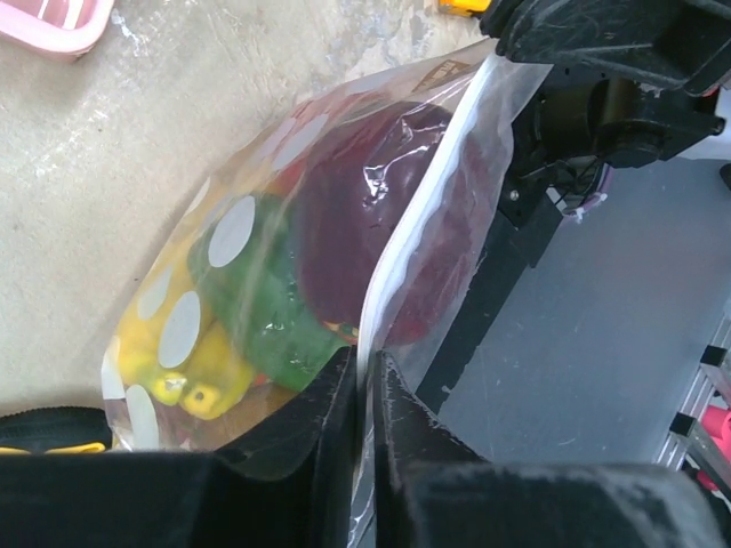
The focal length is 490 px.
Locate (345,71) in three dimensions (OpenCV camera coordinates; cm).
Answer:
(-1.4, -14.6, 35.6)

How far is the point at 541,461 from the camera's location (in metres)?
0.518

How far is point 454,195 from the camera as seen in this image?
138 millimetres

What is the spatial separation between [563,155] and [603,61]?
325 mm

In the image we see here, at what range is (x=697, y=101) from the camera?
325 millimetres

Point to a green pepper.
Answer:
(255, 299)

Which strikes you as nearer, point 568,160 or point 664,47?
point 664,47

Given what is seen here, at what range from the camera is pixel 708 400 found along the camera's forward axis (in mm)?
709

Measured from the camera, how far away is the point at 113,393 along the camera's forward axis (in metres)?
0.250

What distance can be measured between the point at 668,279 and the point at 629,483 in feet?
2.256

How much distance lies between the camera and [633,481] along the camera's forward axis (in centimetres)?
3.1

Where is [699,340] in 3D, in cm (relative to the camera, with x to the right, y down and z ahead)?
(47.6, 9.5, 67.3)

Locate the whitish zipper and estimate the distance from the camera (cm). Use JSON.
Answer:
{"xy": [415, 223], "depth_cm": 12.8}

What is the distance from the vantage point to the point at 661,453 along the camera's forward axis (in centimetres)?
65.8

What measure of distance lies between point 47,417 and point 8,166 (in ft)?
0.442

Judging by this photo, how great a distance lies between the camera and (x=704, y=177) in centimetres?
62.1

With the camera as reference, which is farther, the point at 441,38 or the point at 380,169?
the point at 441,38

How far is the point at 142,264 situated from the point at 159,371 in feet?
0.358
